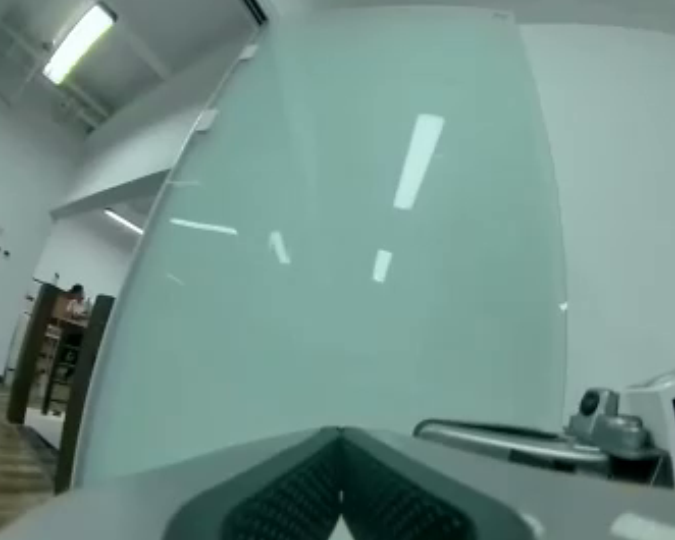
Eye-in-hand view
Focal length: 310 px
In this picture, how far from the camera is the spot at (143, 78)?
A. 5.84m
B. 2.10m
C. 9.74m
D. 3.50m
B
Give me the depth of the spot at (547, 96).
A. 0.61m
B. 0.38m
A
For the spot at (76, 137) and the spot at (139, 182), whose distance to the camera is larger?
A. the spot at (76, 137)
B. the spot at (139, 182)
A
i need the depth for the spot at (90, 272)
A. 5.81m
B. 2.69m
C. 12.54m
B
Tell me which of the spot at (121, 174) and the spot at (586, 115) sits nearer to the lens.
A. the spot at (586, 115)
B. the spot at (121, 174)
A
